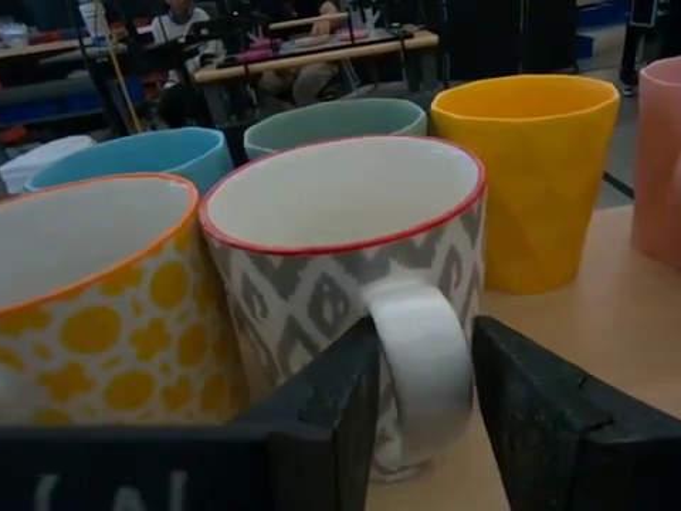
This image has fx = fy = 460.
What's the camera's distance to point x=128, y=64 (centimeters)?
The camera is 262.5 centimeters from point x=128, y=64.
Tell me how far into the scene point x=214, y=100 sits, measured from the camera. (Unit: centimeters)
I'd estimate 259.4 centimeters.
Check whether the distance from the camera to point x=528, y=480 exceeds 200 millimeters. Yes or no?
No
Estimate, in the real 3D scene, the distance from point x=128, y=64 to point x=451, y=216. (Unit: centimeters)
Estimated: 295.6 centimeters.
